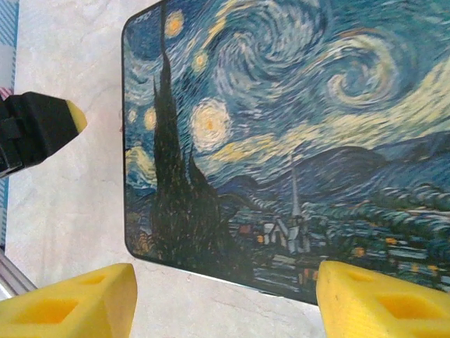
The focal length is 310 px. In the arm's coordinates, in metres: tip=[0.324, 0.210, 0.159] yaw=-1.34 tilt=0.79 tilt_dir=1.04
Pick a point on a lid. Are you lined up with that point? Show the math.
Lid: at (302, 130)
Spot straight below the gripper: (303, 243)
Offset right in the picture ~ 0.002 m
Offset up in the picture ~ 0.052 m
Picture right, in the arm's axes = (cos(yaw), sin(yaw)) = (cos(-1.34), sin(-1.34)) = (0.229, -0.973)
Picture up, in the arm's axes = (-sin(yaw), cos(yaw)) = (0.973, 0.229)
Move = offset right * picture right + offset up * picture up = 0.002 * (0.229, -0.973) + 0.052 * (0.973, 0.229) = (0.051, 0.010) m
Goal = tip + move = (0.324, 0.210) + (0.051, 0.010) = (0.375, 0.220) m
Length of the move = sqrt(0.051**2 + 0.010**2) = 0.052 m
Lined up (within 0.02 m)? 0.052 >= 0.02, so no
